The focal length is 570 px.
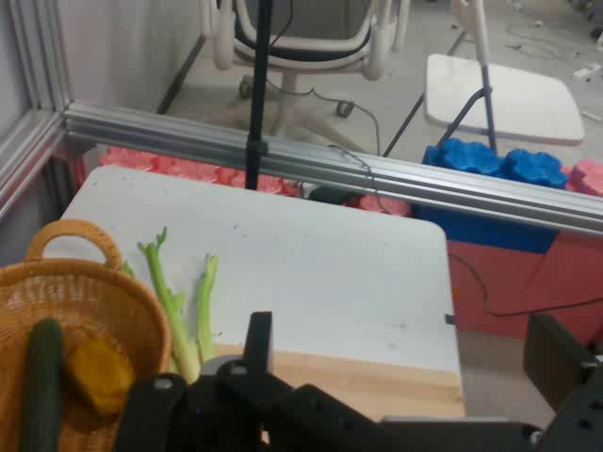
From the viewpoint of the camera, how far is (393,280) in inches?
32.27

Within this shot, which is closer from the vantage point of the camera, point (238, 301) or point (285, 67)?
point (238, 301)

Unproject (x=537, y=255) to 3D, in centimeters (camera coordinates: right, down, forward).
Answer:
(54.6, 7.0, 133.1)

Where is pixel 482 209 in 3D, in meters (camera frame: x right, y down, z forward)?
(0.333, -0.029, 1.054)

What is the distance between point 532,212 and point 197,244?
61.4 cm

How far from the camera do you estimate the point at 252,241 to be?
0.837 metres

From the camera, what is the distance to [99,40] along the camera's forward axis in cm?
137.6

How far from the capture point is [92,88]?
4.508ft

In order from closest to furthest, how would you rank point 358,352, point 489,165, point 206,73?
point 358,352 < point 489,165 < point 206,73

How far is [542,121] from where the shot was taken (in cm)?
134.2

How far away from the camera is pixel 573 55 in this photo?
285.0cm

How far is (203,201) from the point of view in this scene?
888mm

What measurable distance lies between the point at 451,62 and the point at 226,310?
1.067 meters

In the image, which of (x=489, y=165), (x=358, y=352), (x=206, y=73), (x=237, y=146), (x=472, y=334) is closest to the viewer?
(x=358, y=352)

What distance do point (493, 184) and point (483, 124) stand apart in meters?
0.299

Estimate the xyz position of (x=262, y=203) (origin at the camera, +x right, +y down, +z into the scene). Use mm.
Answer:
(-63, -34, 902)

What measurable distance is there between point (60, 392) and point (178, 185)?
395 mm

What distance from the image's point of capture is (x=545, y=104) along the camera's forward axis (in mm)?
1406

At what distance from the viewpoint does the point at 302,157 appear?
3.445ft

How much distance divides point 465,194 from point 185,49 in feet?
5.314

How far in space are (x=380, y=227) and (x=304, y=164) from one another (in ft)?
0.738

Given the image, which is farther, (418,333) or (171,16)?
(171,16)

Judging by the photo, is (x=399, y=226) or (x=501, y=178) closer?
(x=399, y=226)
